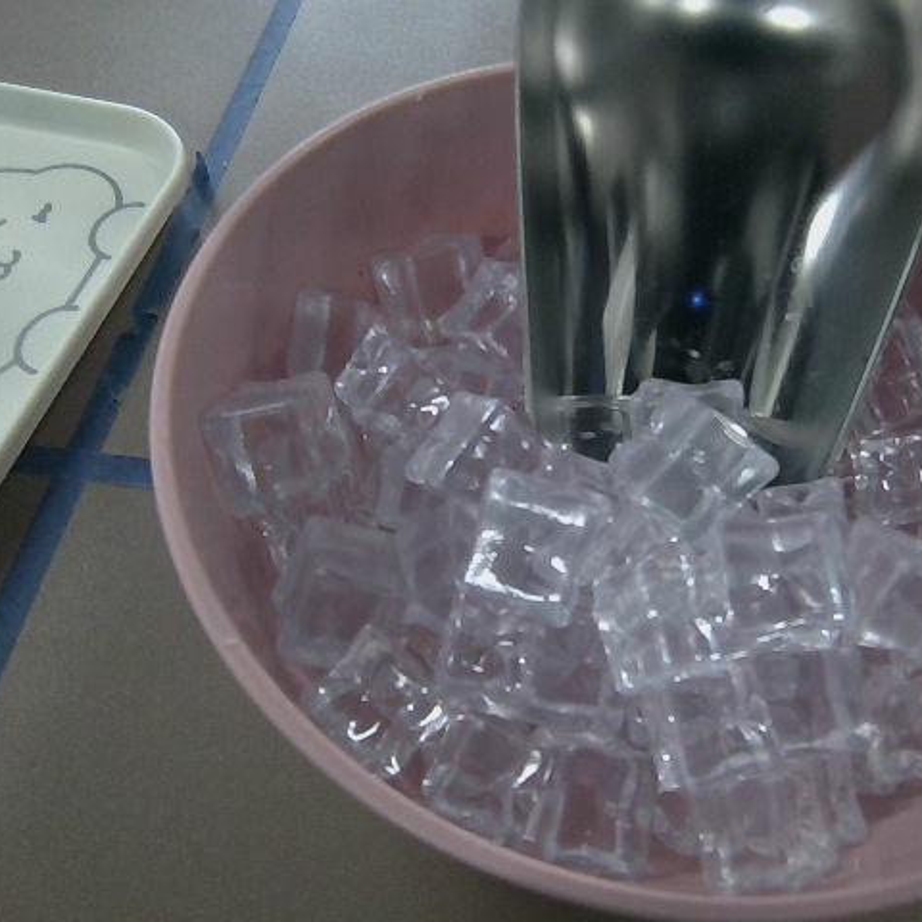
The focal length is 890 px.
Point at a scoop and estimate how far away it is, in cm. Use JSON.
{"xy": [805, 191], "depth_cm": 19.3}
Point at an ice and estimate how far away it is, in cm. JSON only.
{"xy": [339, 584], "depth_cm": 17.6}
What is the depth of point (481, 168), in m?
0.233
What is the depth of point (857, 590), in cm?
18.9
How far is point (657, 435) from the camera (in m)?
0.189
